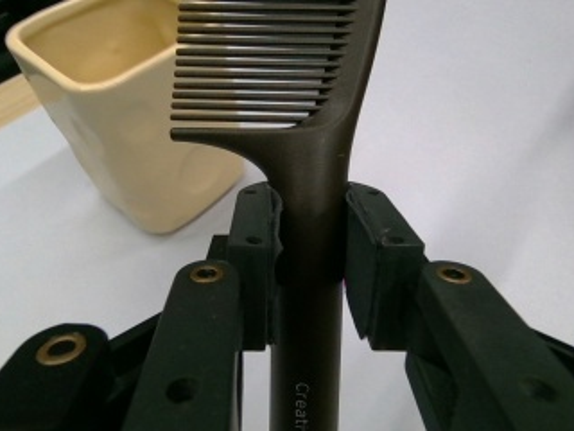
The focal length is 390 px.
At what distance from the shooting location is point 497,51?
352 millimetres

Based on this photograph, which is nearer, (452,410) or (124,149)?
(452,410)

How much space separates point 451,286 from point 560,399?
2.4 centimetres

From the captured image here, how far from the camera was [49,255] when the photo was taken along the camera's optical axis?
0.232 metres

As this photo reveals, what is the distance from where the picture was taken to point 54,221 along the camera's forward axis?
0.814 ft

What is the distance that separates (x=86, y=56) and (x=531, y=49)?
36.5 cm

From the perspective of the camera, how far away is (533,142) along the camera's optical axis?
0.281 meters

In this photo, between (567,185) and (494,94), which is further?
(494,94)

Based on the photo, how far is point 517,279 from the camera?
0.218m

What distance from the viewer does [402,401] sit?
0.181m

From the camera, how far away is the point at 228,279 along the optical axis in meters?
0.071

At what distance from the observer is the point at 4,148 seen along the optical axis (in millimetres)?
291

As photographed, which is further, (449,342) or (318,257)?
(318,257)

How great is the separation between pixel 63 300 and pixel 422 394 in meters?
0.208

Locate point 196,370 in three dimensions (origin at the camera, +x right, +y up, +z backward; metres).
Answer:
(-0.012, -0.021, -0.051)

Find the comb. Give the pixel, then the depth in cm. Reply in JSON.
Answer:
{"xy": [309, 135], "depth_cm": 9.5}

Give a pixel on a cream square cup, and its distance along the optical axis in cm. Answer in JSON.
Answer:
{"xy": [112, 99], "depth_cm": 15.5}

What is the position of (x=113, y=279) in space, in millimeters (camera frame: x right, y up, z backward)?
(-100, -37, -222)
